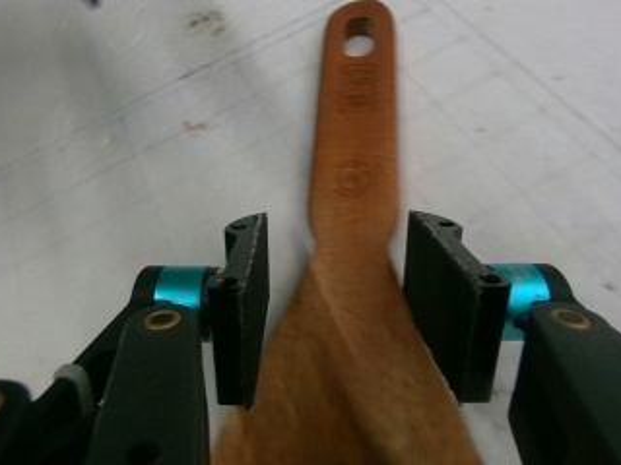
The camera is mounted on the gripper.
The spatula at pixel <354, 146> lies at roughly 11.3 cm from the camera.
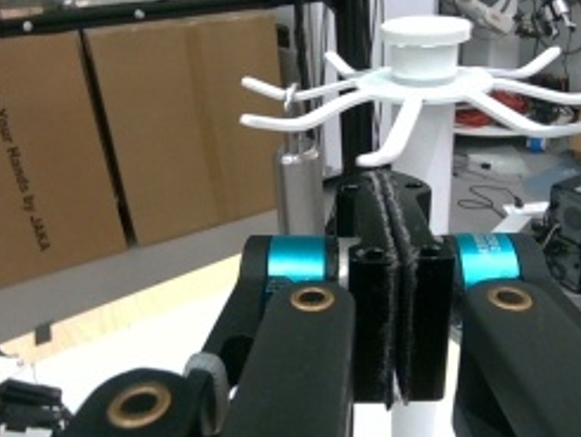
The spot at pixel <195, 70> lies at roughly 209.3 cm from the camera.
